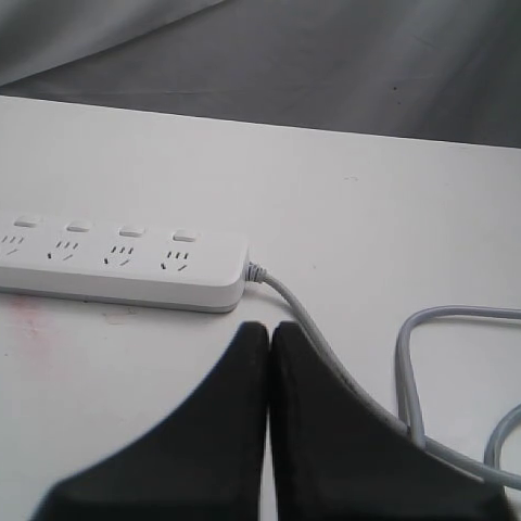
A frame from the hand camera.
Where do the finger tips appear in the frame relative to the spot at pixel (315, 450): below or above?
In the frame, the finger tips are above the spot at pixel (315, 450).
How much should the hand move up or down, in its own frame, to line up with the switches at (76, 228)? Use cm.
Move the gripper 6.7 centimetres down.
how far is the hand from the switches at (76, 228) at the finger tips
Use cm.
The gap is 34.3 centimetres.
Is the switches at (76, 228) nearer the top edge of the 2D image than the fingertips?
Yes.
